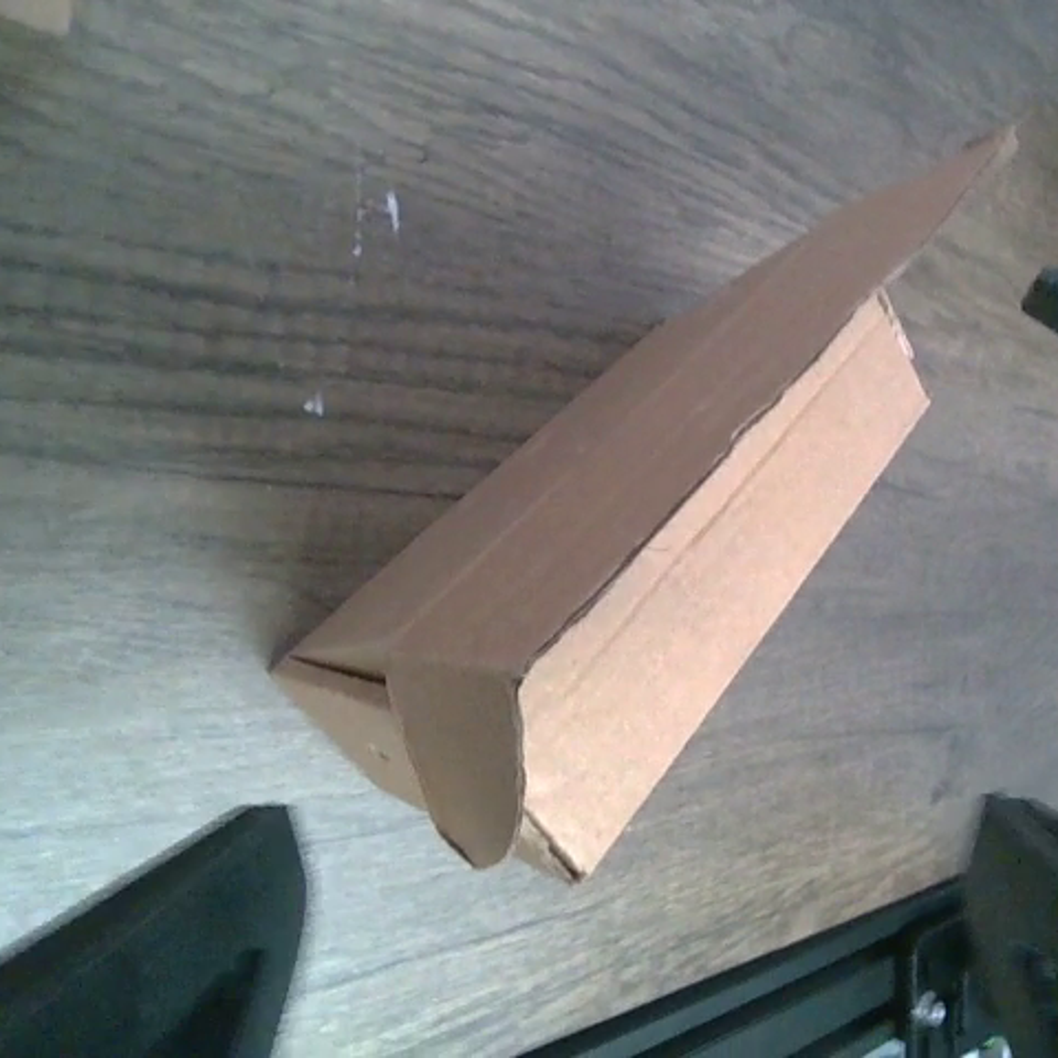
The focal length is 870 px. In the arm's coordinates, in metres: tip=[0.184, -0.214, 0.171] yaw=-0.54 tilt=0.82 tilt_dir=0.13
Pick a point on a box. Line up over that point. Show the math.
Box: at (519, 677)
Going straight down, the gripper lands at: (475, 787)
Offset right in the picture ≈ -0.001 m
Offset up in the picture ≈ 0.017 m
Picture right, in the arm's axes = (cos(yaw), sin(yaw)) = (cos(-0.54), sin(-0.54)) = (0.858, -0.514)
Picture up, in the arm's axes = (-sin(yaw), cos(yaw)) = (0.514, 0.858)
Move = offset right · picture right + offset up · picture up = -0.001 · (0.858, -0.514) + 0.017 · (0.514, 0.858) = (0.008, 0.015) m
Target = tip + move = (0.184, -0.214) + (0.008, 0.015) = (0.192, -0.199) m
Distance to move = √(0.008² + 0.015²) = 0.017 m
Lined up before moving (within 0.02 m)? 0.017 < 0.02, so yes
